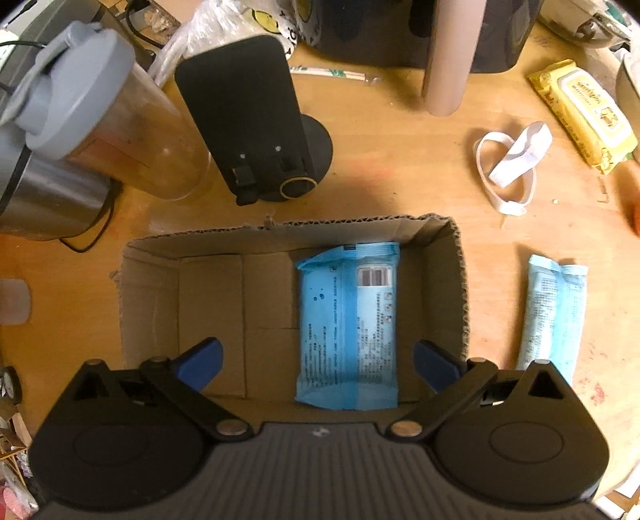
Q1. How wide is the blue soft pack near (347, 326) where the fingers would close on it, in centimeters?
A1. approximately 7.1 cm

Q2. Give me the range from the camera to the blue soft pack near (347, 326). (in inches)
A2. approximately 8.4 in

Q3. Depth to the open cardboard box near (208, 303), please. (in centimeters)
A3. approximately 24.3 cm

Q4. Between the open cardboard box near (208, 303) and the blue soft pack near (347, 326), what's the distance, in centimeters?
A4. approximately 12.1 cm

